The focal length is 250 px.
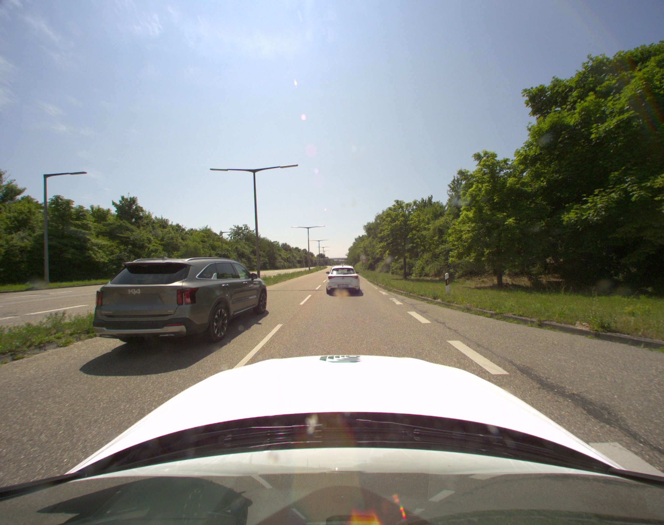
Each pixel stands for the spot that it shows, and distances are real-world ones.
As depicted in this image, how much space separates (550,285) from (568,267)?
59.1 inches

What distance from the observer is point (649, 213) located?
9.74 m

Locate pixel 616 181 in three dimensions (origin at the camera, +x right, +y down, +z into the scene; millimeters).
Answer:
(11075, -3098, 9821)

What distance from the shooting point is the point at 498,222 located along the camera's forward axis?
12.1 metres

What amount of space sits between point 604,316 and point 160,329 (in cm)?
805

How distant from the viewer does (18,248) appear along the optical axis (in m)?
20.9

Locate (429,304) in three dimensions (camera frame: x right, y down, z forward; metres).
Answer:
(3.43, 1.57, 9.21)

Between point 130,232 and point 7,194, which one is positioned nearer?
point 7,194

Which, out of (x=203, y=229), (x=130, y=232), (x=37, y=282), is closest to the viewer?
(x=37, y=282)

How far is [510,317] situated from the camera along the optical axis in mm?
6342

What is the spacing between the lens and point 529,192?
12676 mm

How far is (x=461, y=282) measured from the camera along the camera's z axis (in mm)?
17890

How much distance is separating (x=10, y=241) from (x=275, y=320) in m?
29.6

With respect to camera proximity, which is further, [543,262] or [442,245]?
[442,245]

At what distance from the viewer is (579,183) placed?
45.9 feet

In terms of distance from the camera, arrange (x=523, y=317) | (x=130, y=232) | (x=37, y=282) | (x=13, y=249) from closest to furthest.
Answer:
(x=523, y=317) < (x=13, y=249) < (x=37, y=282) < (x=130, y=232)

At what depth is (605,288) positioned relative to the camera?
11.8 metres

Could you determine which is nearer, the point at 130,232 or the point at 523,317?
the point at 523,317

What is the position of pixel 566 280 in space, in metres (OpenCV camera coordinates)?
(12.51, 1.04, 13.55)

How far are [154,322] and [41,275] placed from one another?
30.8 meters

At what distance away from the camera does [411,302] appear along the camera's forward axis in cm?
950

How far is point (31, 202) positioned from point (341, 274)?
3741cm

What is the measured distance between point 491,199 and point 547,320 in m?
9.48
